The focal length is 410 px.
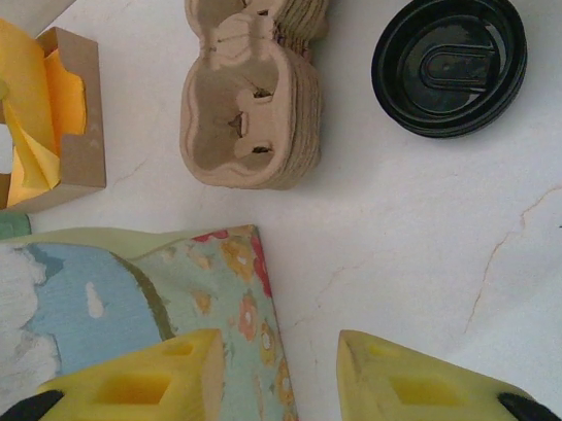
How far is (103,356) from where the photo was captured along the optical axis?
0.688 ft

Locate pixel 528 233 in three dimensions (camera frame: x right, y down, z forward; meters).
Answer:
(0.156, 0.014, 0.257)

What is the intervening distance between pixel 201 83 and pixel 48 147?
10.75 inches

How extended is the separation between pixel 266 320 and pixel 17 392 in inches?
7.70

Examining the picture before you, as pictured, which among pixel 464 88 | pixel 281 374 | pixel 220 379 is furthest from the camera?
pixel 281 374

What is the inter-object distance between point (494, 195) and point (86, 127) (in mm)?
467

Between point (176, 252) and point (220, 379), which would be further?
point (176, 252)

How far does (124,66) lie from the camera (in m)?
0.508

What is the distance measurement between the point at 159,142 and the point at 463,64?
12.97 inches

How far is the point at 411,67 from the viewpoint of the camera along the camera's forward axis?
0.275 meters

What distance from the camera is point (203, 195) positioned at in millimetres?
419

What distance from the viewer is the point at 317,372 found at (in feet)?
1.110

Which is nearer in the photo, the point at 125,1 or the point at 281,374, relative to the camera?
the point at 281,374

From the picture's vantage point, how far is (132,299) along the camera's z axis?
23.7 cm

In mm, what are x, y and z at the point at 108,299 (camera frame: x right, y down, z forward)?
(-98, 50, 229)

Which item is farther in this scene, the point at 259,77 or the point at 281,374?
the point at 281,374

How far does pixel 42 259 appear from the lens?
0.218m

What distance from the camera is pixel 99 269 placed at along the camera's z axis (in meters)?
0.239

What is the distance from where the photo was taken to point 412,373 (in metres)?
0.072

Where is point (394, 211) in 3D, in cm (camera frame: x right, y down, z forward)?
(8.5, 0.1, 30.6)

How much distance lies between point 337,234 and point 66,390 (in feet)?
0.919

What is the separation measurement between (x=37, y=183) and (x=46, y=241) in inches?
11.88

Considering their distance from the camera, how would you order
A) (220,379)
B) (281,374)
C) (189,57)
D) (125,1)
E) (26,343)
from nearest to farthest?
(220,379) → (26,343) → (281,374) → (189,57) → (125,1)
